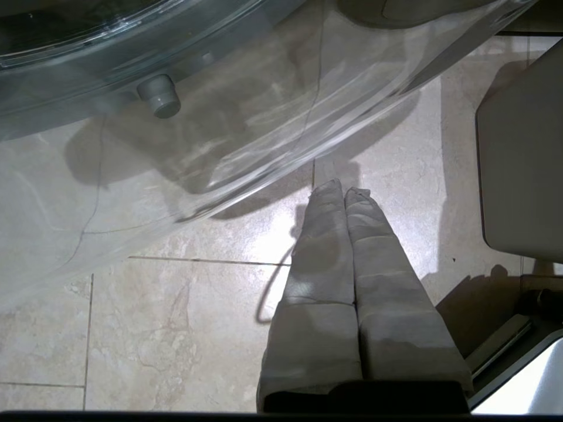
[INFO] measured distance the spot at <49, 152> to the spot at <0, 385> (millimeters): 376
[INFO] dist the spot at <479, 367> to the spot at <193, 220> (millimeters): 443
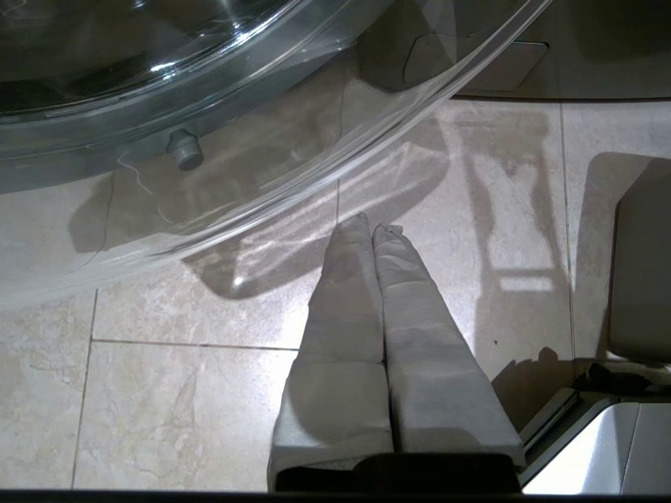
[INFO] measured distance the spot at <651, 320> to the spot at <451, 145> (millimeters): 348
[INFO] dist the spot at <414, 137> to the spot at <94, 419> (millimeters): 611
